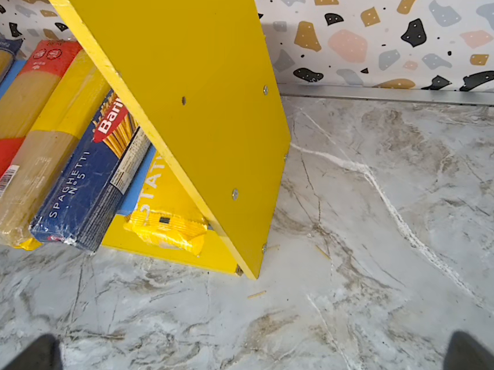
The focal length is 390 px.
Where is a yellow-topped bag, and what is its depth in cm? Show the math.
Location: (167, 222)
Edges: (140, 193), (205, 220)
Size in pixels = sqrt((205 - 140)^2 + (220 - 193)^2) = 70 px
True size: about 6.5 cm
Depth = focal length * true size / size in pixels = 390 * 6.5 / 70 = 36.2 cm
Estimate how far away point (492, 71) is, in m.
0.540
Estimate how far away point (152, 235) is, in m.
0.346
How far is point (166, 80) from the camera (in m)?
0.263
